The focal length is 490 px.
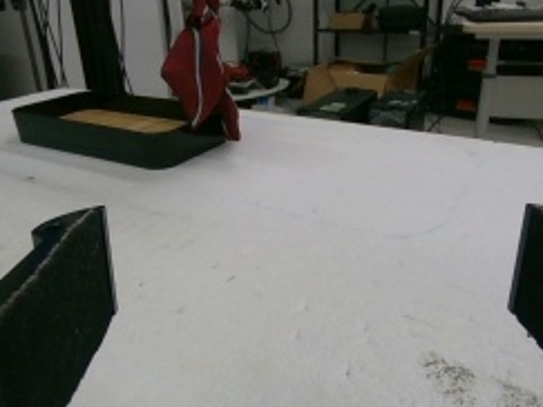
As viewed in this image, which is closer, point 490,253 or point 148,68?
point 490,253

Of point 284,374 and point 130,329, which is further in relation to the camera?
point 130,329

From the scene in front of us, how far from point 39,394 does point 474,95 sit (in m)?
2.99

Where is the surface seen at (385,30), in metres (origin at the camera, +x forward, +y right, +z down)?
(2.983, 0.692, -1.054)

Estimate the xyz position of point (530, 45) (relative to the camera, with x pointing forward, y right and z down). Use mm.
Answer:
(2374, 1252, -762)

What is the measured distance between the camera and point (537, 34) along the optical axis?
1272mm

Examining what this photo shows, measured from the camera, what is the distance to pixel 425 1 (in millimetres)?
2745

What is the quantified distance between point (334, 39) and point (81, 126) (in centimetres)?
327.9

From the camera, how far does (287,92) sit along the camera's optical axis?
11.108 ft

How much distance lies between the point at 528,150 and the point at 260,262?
26.7cm

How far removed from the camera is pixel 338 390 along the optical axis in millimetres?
173

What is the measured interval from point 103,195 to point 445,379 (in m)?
0.25

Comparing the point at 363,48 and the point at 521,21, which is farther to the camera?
the point at 363,48

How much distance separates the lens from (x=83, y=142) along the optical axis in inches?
16.49

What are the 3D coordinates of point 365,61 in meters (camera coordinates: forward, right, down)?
(3.364, 0.643, -0.975)

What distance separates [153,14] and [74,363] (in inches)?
93.45

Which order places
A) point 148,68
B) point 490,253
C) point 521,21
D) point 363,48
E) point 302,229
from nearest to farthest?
point 490,253
point 302,229
point 521,21
point 148,68
point 363,48

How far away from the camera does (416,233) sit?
276 millimetres

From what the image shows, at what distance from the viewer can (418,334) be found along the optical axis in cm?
19.9

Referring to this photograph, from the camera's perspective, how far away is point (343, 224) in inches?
11.42

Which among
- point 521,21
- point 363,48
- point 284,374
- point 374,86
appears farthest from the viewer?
point 363,48

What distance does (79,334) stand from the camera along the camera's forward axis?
0.08 m

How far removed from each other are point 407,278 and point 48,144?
0.35 metres
